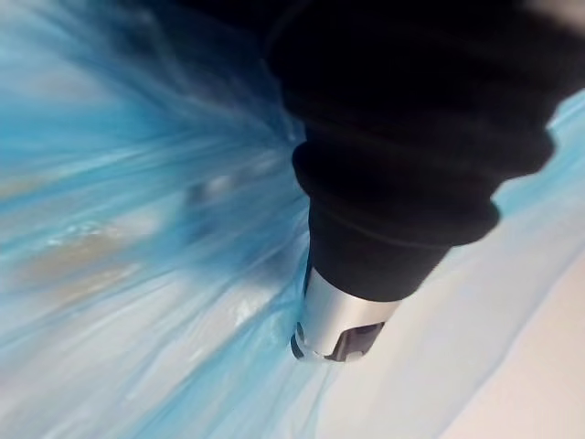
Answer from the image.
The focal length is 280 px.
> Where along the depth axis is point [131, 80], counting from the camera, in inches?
Point [131, 80] appears at a camera distance of 3.9 inches.
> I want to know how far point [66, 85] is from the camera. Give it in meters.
Looking through the camera, point [66, 85] is about 0.089 meters away.
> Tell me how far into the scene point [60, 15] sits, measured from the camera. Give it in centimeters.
The camera sees point [60, 15] at a depth of 8.3 centimeters.
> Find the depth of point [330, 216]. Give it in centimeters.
The camera sees point [330, 216] at a depth of 8.1 centimeters.
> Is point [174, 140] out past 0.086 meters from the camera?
Yes
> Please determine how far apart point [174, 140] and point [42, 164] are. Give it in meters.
The 3D distance between point [174, 140] and point [42, 164] comes to 0.042 meters.
